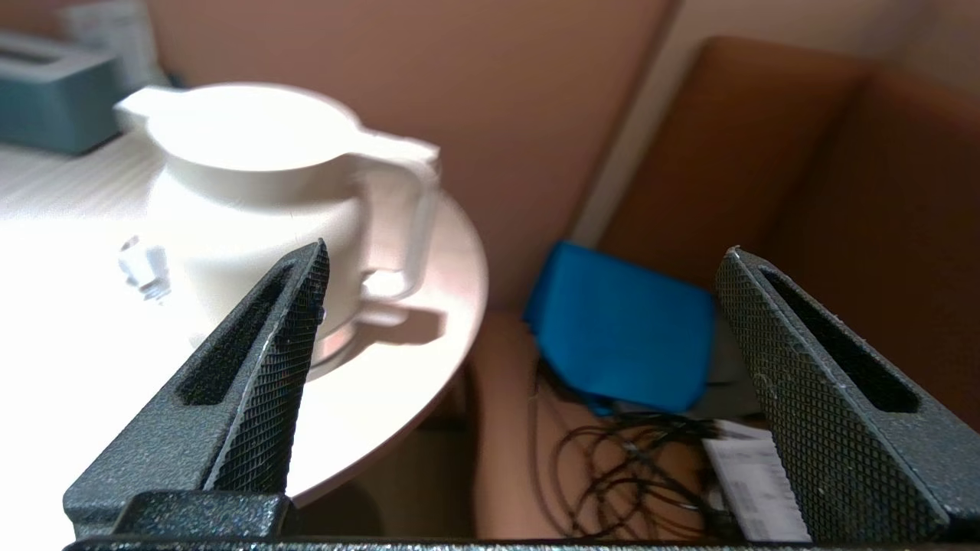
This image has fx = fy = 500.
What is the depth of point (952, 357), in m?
0.54
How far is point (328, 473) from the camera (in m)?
0.33
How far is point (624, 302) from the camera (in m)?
0.81
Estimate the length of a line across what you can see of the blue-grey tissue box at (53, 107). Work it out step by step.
Real span ≈ 12.5 cm
Opposite edges: (46, 148), (66, 45)
Apparent span = √((66 - 46)² + (148 - 45)²) = 105 px
